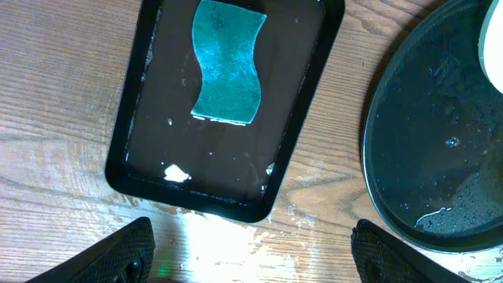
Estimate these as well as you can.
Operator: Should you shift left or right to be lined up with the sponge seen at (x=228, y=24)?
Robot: left
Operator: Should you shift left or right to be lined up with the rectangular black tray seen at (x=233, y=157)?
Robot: left
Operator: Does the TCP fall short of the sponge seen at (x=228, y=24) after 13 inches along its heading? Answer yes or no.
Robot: No
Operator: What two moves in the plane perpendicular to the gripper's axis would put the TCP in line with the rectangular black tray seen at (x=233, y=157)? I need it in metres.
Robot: 0.025 to the left / 0.082 down
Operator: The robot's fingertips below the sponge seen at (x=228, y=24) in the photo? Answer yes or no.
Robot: Yes
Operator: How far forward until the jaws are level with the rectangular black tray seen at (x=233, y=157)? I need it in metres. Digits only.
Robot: 0.201
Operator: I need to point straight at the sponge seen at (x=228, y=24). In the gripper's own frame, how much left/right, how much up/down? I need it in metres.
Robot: 0.027 to the left / 0.065 up
